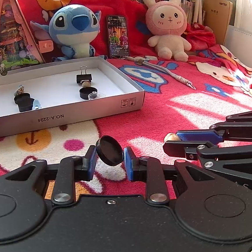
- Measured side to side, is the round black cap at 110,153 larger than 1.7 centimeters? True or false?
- true
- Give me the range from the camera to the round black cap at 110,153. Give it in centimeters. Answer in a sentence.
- From where the picture was taken, the round black cap at 110,153 is about 15.3 centimeters away.
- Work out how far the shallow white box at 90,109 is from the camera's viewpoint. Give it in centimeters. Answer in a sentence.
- The depth of the shallow white box at 90,109 is 23.4 centimeters.
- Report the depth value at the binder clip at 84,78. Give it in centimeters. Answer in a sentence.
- The picture puts the binder clip at 84,78 at a depth of 34.0 centimeters.
